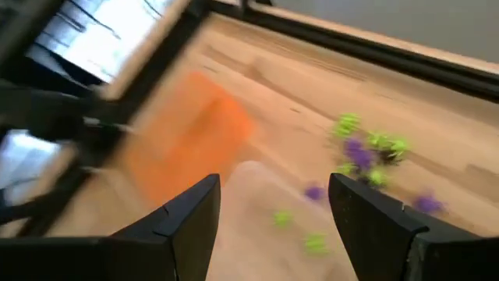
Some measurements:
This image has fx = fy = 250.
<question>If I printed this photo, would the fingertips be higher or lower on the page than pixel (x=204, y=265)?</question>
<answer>higher</answer>
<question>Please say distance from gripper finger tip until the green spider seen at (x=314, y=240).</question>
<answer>21.9 centimetres</answer>
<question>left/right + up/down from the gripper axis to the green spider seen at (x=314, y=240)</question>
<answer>right 6.0 centimetres, down 15.7 centimetres</answer>
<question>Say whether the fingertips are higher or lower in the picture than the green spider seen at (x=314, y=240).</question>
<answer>higher</answer>
